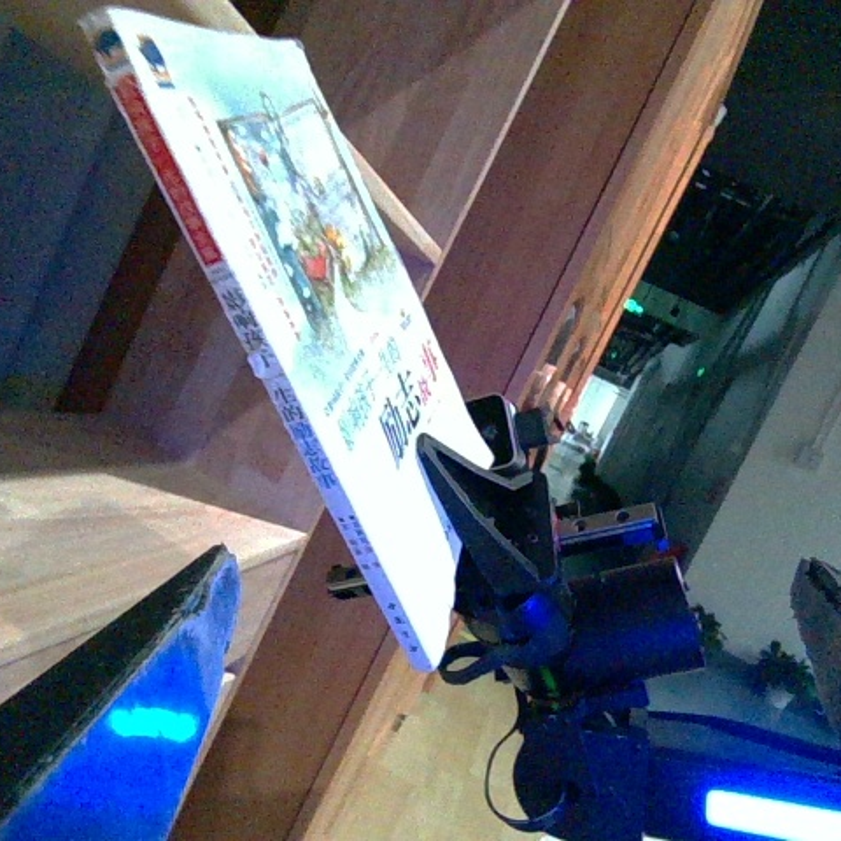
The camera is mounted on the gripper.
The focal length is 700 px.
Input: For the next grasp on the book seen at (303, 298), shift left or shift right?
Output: Left.
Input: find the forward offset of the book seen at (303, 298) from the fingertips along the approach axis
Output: 12.7cm.
